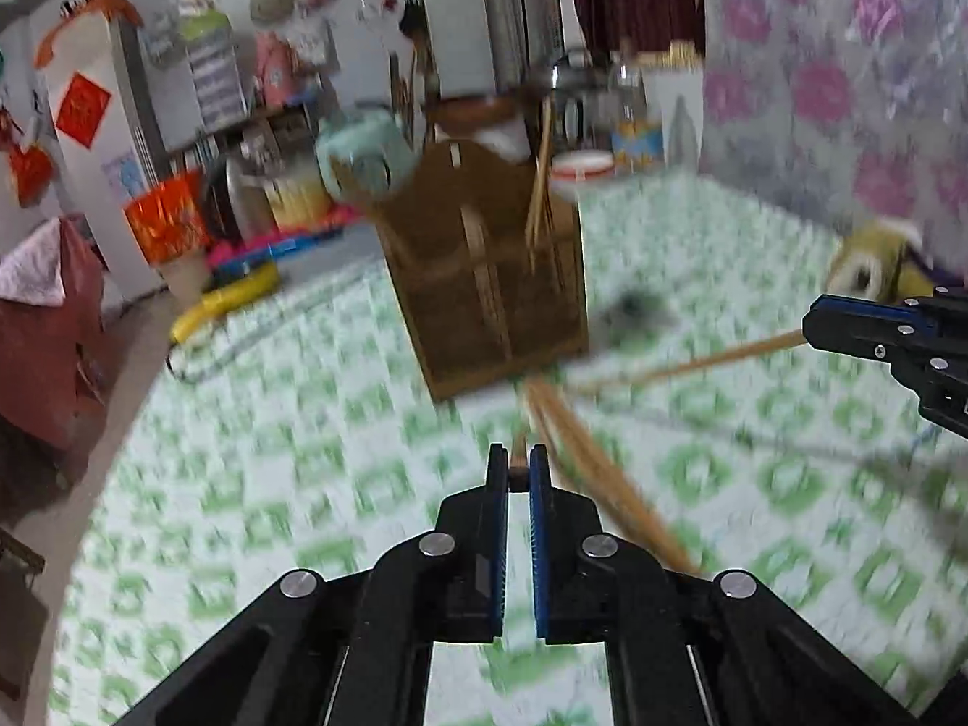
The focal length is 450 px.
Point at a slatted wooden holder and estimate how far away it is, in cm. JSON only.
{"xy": [481, 250], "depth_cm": 30.6}
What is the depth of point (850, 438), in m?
0.249
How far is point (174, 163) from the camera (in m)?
1.665
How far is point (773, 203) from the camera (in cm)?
69.8
